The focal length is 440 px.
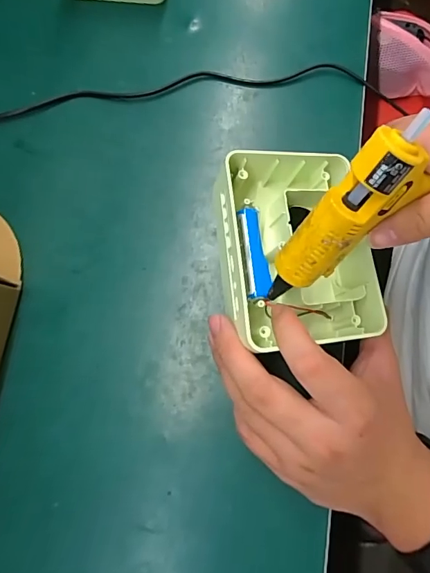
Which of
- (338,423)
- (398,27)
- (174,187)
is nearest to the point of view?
(338,423)

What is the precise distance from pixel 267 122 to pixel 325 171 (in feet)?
0.294

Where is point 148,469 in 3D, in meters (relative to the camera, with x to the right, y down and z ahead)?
(-0.043, 0.124, 0.361)

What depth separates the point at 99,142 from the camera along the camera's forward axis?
0.400 metres

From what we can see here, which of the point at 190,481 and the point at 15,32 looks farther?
the point at 15,32

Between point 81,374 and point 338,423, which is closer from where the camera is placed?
point 338,423

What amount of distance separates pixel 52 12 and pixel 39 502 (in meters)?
0.433

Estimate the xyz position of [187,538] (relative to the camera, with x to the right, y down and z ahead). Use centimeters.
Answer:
(-1.4, 16.5, 35.1)

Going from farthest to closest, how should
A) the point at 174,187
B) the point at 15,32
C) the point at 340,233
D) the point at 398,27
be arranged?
1. the point at 398,27
2. the point at 15,32
3. the point at 174,187
4. the point at 340,233

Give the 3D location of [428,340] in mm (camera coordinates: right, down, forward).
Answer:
(198, 47, 399)

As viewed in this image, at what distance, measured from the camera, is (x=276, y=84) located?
1.276ft

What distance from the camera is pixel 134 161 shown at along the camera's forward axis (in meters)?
0.396

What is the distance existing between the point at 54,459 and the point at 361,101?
0.385m

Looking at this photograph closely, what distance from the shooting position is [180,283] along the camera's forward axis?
1.235 ft

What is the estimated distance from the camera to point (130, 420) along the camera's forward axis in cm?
37.0

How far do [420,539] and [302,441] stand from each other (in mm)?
109

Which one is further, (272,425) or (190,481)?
(190,481)

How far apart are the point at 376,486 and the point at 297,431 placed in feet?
0.226

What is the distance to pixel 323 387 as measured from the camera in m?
0.263

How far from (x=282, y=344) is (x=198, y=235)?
0.140m

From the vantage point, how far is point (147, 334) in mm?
376

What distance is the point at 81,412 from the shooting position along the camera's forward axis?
0.376 metres

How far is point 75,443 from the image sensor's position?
373 millimetres
